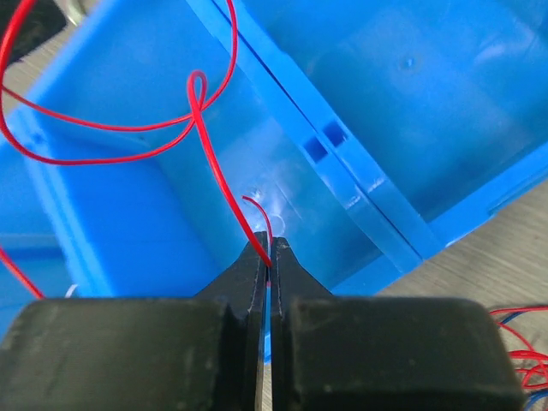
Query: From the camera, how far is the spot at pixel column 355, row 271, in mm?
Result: around 197 millimetres
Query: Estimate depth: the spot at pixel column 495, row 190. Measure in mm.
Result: around 165 millimetres
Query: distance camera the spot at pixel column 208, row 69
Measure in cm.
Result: around 28.9 centimetres
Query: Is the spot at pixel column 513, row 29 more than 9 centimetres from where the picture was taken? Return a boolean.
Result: true
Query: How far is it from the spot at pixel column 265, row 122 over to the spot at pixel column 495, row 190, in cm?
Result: around 17.4 centimetres
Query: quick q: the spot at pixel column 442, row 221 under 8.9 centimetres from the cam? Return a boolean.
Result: false
